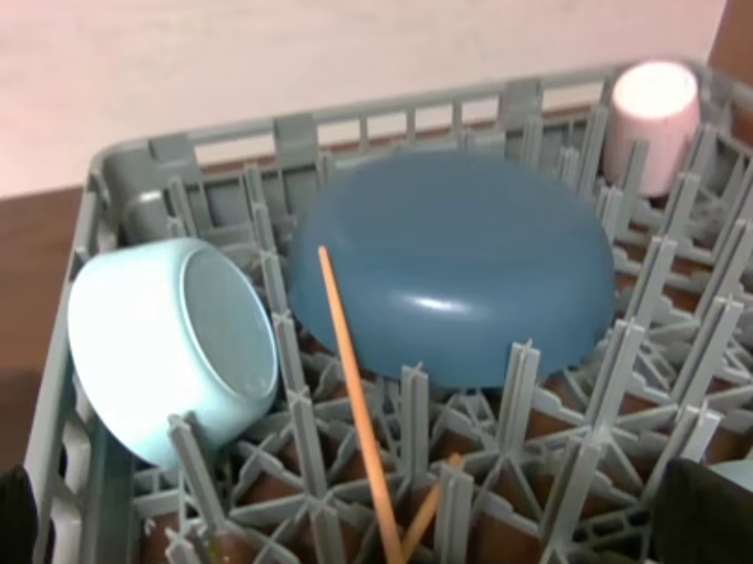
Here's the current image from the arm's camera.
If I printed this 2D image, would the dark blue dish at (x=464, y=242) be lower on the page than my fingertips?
No.
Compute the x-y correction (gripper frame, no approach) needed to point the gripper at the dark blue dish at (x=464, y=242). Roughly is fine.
0.06 m to the right, 0.04 m down.
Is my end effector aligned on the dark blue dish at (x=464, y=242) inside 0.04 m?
No
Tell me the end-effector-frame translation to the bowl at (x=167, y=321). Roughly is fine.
0.08 m to the left, 0.05 m down, 0.16 m forward.
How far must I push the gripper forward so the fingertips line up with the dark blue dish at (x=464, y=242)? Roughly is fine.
Approximately 0.23 m.
